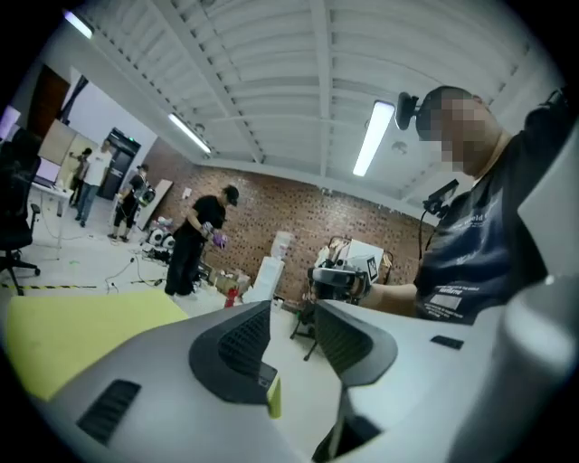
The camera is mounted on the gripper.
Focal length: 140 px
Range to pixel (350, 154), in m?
2.038

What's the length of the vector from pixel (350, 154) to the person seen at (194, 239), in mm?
2627

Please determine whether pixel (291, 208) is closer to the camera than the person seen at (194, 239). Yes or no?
no

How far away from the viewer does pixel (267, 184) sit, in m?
2.828

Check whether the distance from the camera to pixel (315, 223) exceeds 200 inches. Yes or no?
no

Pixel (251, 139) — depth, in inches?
93.7

